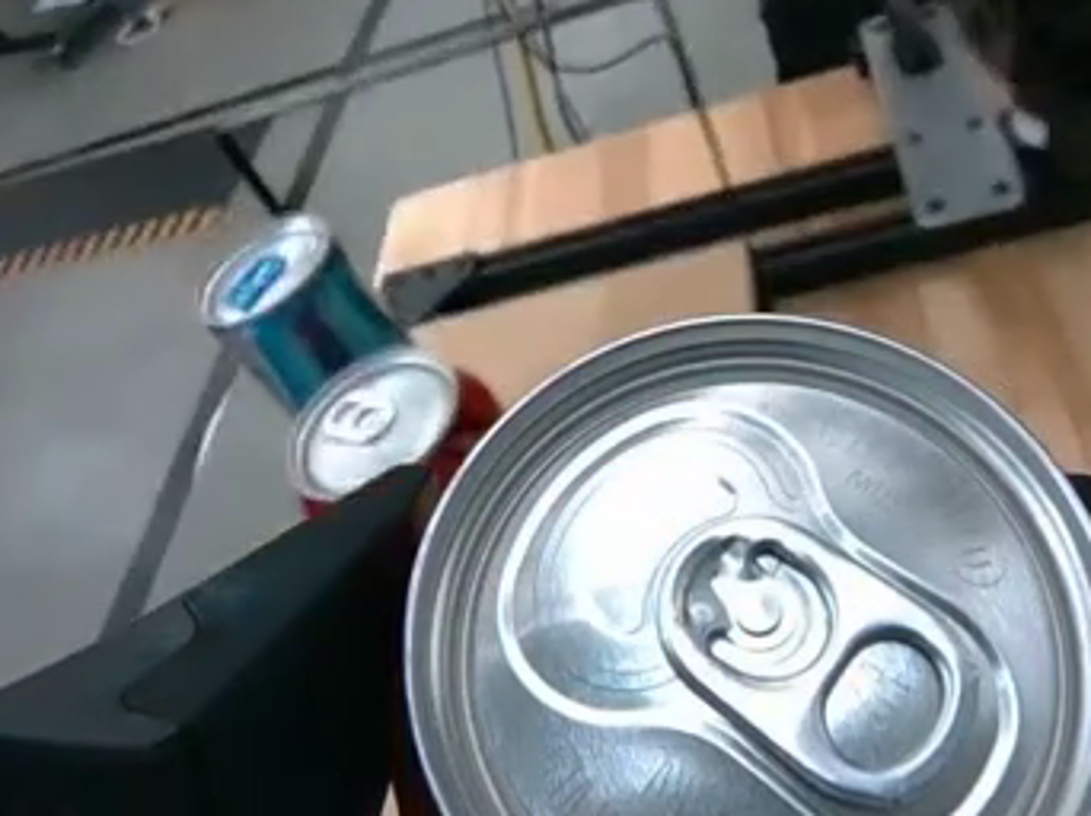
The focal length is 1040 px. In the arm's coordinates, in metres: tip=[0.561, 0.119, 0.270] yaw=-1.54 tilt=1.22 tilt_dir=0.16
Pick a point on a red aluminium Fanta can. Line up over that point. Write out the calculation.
Red aluminium Fanta can: pixel (773, 613)
Where the gripper would land: (746, 514)
Error right in the image ≈ 0.006 m
Error up in the image ≈ -0.024 m
Image right, in the arm's axes = (cos(yaw), sin(yaw)) = (cos(-1.54), sin(-1.54)) = (0.031, -1.000)
Image up, in the arm's axes = (-sin(yaw), cos(yaw)) = (1.000, 0.031)
Move = error right × image right + error up × image up = 0.006 × (0.031, -1.000) + (-0.024) × (1.000, 0.031) = (-0.024, -0.007) m
Target = tip + move = (0.561, 0.119) + (-0.024, -0.007) = (0.537, 0.112) m
Length of the move = √((-0.024)² + (-0.007)²) = 0.025 m
Lined up before moving (within 0.02 m)? 0.025 ≥ 0.02, so no
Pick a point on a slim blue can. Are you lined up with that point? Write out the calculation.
Slim blue can: pixel (285, 301)
Where the gripper would land: (746, 514)
Error right in the image ≈ -0.165 m
Error up in the image ≈ 0.190 m
Image right, in the arm's axes = (cos(yaw), sin(yaw)) = (cos(-1.54), sin(-1.54)) = (0.031, -1.000)
Image up, in the arm's axes = (-sin(yaw), cos(yaw)) = (1.000, 0.031)
Move = error right × image right + error up × image up = -0.165 × (0.031, -1.000) + 0.190 × (1.000, 0.031) = (0.185, 0.171) m
Target = tip + move = (0.561, 0.119) + (0.185, 0.171) = (0.746, 0.290) m
Length of the move = √(0.185² + 0.171²) = 0.252 m
Lined up (within 0.02 m)? 0.252 ≥ 0.02, so no
